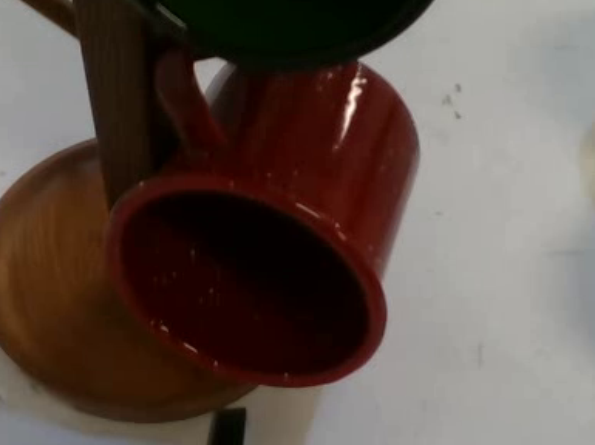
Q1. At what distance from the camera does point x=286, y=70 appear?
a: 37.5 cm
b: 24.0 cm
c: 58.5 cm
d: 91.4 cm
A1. b

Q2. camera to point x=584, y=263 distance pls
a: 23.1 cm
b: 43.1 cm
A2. b

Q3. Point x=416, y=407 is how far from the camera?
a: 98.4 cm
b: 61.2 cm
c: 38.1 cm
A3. c

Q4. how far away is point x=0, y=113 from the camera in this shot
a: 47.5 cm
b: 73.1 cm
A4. a

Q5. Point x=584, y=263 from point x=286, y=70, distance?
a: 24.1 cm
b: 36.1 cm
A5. a

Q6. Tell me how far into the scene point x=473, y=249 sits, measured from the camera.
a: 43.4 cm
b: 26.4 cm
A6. a

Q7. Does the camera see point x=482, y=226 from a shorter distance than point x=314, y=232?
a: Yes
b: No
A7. b

